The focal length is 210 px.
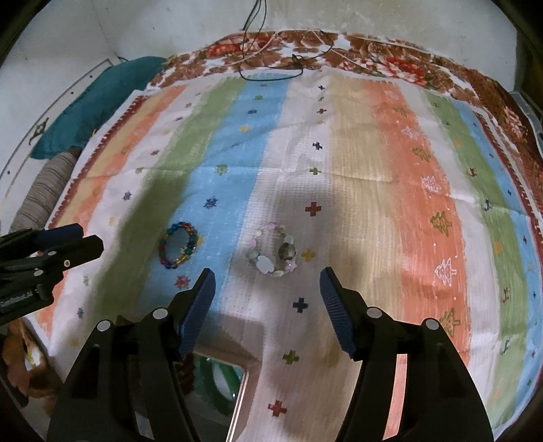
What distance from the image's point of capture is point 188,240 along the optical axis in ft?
0.853

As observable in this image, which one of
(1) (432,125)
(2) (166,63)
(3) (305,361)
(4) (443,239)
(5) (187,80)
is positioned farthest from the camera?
(2) (166,63)

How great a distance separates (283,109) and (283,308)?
0.360 meters

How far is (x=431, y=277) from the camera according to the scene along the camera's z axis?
190 millimetres

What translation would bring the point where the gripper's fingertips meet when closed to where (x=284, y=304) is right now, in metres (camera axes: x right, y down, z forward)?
(0.013, 0.049, 0.075)

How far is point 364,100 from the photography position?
0.374 metres

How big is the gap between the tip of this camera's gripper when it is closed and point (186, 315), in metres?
0.065

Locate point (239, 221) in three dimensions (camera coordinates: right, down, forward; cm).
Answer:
(-4.0, -0.1, 26.2)

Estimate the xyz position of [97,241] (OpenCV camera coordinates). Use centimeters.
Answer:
(-13.1, 1.5, 11.7)

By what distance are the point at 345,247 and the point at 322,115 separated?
0.861 ft

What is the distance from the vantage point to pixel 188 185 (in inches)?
12.19

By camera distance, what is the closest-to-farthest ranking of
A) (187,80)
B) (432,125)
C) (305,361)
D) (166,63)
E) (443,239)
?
(305,361) < (443,239) < (432,125) < (187,80) < (166,63)

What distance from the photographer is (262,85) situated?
44.7 cm

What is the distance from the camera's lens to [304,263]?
8.75 inches

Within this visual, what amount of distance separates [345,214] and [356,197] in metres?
0.033

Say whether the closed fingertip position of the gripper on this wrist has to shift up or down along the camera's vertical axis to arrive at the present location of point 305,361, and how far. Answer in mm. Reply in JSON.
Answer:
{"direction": "down", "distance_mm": 99}

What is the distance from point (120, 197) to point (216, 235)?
235mm

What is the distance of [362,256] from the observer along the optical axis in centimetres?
21.6

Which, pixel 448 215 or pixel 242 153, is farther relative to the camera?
pixel 242 153

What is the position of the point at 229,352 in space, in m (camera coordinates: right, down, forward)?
(-0.044, 0.137, 0.188)

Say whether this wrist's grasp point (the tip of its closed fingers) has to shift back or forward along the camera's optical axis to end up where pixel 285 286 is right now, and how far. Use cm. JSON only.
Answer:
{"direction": "forward", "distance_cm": 8.4}

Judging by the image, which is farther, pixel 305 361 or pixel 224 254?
pixel 224 254

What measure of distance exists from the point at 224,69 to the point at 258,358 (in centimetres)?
75.9

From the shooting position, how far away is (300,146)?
1.015ft

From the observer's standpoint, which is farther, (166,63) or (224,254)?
(166,63)

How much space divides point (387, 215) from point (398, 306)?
11.3cm

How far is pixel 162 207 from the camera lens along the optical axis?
0.967 feet
